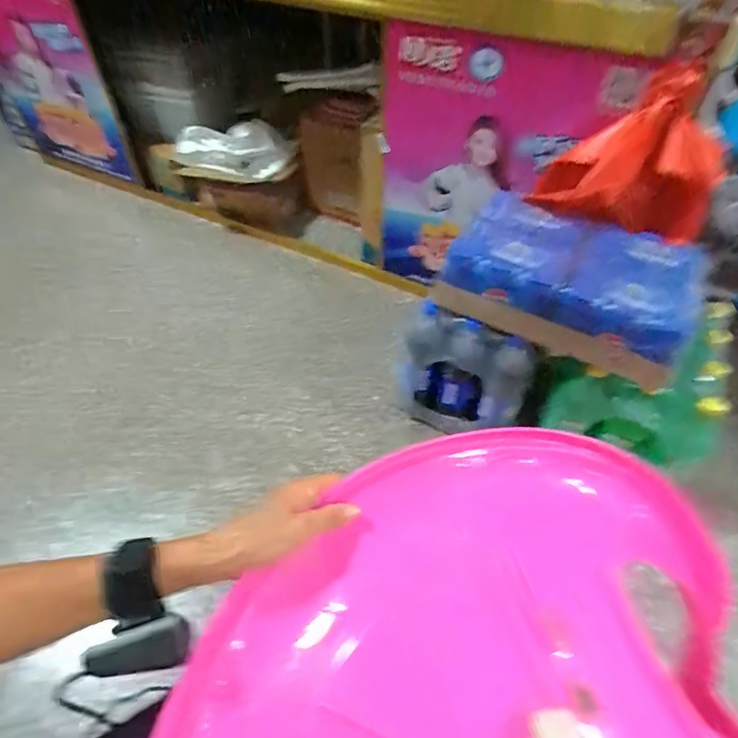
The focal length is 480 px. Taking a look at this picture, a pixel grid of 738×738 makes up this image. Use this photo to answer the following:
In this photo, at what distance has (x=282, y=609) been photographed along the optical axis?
0.393 metres

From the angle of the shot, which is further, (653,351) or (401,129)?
(401,129)

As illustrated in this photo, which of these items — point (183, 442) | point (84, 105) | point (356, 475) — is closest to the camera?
point (356, 475)

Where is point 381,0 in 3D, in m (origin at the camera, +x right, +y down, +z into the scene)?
(0.026, -0.760, 0.995)

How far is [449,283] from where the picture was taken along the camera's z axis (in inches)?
31.52

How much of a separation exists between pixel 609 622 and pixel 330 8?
1136 mm

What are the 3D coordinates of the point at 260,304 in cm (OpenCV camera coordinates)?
(-31.3, -18.5, 138.8)

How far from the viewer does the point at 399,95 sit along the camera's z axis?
0.994 meters

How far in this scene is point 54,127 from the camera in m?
1.588

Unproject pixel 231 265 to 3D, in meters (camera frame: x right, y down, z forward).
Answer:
(-0.391, -0.294, 1.372)

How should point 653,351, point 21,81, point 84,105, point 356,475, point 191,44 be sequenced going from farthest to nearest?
point 21,81
point 84,105
point 191,44
point 653,351
point 356,475

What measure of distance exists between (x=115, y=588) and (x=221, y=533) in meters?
0.079

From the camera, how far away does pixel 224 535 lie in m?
0.374

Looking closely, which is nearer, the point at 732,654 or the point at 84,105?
the point at 732,654

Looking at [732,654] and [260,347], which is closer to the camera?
[732,654]

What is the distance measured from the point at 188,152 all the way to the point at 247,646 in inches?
55.99

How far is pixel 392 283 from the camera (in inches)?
50.26

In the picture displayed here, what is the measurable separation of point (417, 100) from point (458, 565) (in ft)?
3.044

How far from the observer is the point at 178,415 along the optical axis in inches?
41.27

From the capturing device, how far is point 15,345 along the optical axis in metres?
1.230

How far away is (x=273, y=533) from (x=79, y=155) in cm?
172.0

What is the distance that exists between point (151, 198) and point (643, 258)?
1446 mm

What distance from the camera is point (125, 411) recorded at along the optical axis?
106.1cm
